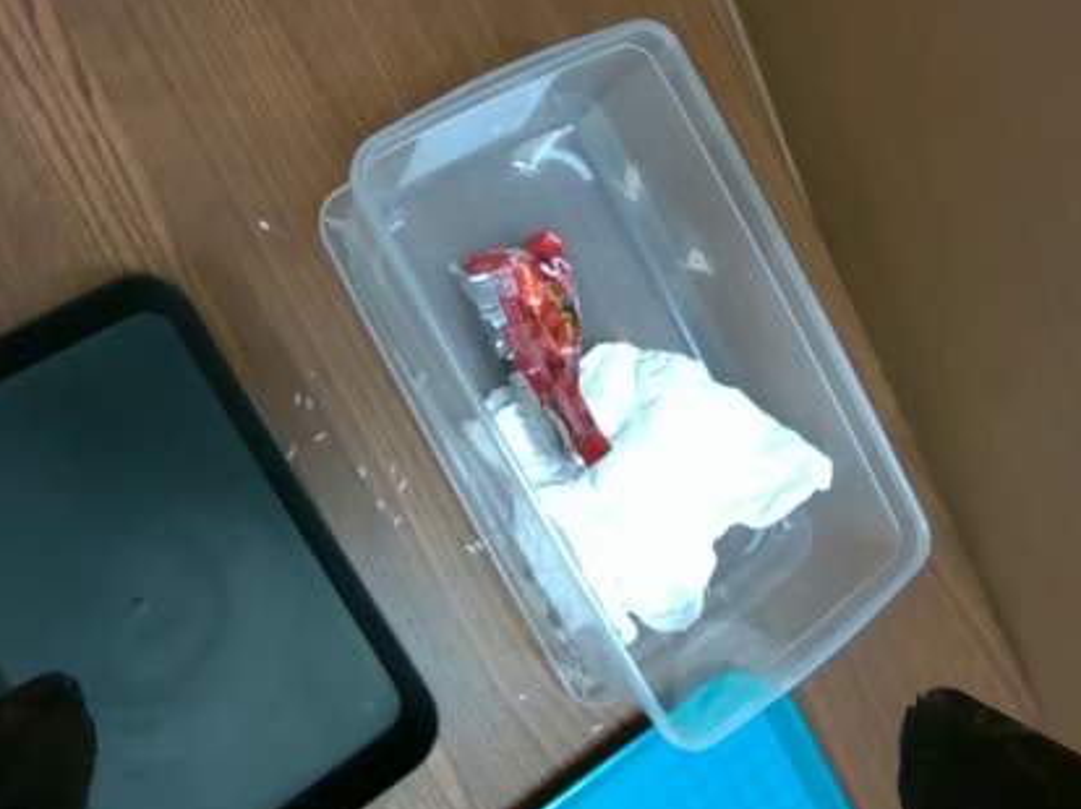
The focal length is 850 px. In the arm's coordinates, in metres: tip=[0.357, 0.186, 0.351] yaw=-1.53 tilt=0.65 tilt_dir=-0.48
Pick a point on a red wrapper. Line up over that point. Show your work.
Red wrapper: pixel (518, 277)
Where the gripper would land: (246, 550)
Gap right in the picture ≈ 0.137 m
Gap up in the picture ≈ 0.150 m
Picture right, in the arm's axes = (cos(yaw), sin(yaw)) = (cos(-1.53), sin(-1.53)) = (0.041, -0.999)
Picture up, in the arm's axes = (-sin(yaw), cos(yaw)) = (0.999, 0.041)
Move = gap right · picture right + gap up · picture up = 0.137 · (0.041, -0.999) + 0.150 · (0.999, 0.041) = (0.155, -0.131) m
Goal = tip + move = (0.357, 0.186) + (0.155, -0.131) = (0.512, 0.055) m
Distance to move = √(0.155² + (-0.131)²) = 0.203 m
Lined up before the move (within 0.02 m)? 0.203 ≥ 0.02, so no
